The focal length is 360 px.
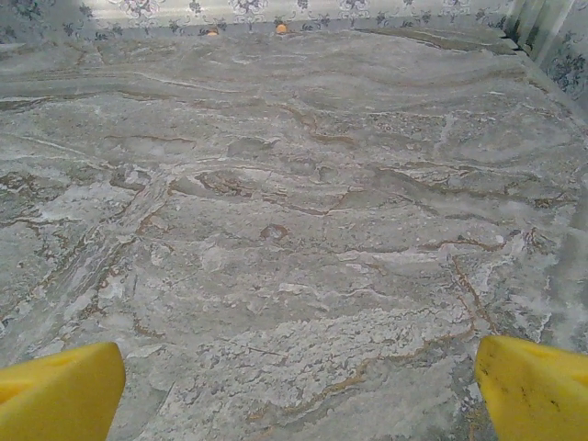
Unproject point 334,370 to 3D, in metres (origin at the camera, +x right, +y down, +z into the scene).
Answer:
(0.017, 0.064, 0.152)

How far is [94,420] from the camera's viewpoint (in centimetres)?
8.2

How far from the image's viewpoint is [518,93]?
0.292 metres

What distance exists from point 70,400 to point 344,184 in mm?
180

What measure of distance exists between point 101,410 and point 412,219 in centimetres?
17.2

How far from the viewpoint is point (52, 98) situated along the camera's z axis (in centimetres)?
29.5

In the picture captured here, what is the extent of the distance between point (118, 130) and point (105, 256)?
0.116 metres

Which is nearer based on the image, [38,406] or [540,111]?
[38,406]

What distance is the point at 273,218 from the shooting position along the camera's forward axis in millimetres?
208

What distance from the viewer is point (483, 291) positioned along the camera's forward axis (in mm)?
176

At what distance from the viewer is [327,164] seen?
0.237m

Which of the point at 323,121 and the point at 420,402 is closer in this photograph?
the point at 420,402

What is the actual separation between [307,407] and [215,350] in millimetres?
46

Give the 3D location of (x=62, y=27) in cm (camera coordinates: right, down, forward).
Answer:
(-25.6, -21.3, 39.0)

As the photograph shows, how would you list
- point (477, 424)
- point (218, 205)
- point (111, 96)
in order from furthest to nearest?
point (111, 96) > point (218, 205) > point (477, 424)

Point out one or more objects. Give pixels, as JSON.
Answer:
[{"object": "patterned wall", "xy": [276, 9]}]

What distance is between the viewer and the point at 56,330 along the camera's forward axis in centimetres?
16.6

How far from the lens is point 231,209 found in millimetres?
213
